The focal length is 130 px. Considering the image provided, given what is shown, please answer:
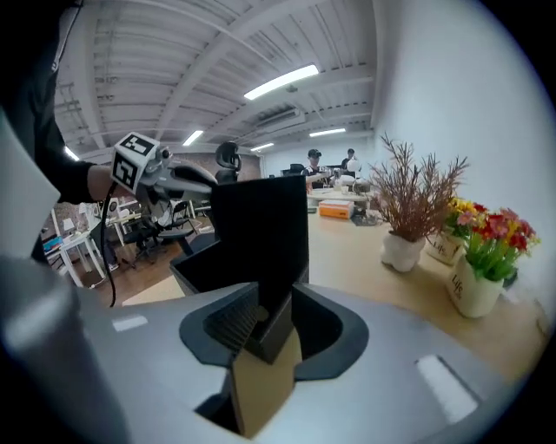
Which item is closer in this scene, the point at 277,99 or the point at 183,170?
the point at 183,170

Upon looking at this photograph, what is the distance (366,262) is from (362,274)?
51 millimetres

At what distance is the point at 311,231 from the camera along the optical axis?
509 millimetres

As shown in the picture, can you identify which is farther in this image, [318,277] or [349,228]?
[349,228]

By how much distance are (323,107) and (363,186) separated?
3549 millimetres

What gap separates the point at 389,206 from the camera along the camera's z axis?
248 mm

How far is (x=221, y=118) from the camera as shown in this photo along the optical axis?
3171 mm

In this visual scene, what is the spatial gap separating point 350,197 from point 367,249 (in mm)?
946

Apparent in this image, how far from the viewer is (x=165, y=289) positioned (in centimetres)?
24.9

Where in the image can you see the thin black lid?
(261, 226)

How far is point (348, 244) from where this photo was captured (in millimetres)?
384

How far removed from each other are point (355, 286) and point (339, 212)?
1.434 ft

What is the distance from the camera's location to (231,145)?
2.570ft

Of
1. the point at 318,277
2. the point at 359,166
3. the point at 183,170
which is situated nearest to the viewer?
the point at 183,170

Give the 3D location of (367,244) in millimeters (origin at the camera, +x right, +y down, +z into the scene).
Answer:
(280, 80, 362)

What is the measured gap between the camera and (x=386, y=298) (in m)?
0.18

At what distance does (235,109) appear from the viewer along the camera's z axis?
9.467ft

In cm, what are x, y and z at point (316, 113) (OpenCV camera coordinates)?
(126.5, -347.7, 349.1)
